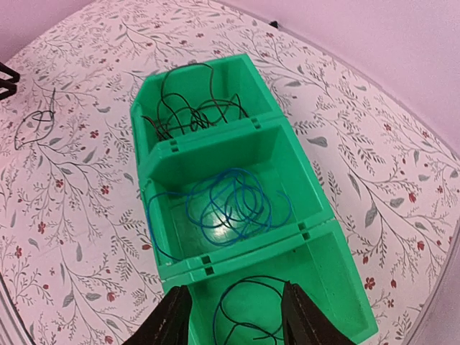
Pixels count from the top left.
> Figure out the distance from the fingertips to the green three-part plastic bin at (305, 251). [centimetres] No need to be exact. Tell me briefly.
The green three-part plastic bin is 20 cm away.
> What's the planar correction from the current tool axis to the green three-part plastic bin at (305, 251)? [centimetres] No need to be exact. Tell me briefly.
The gripper should go 9 cm right and 11 cm down.
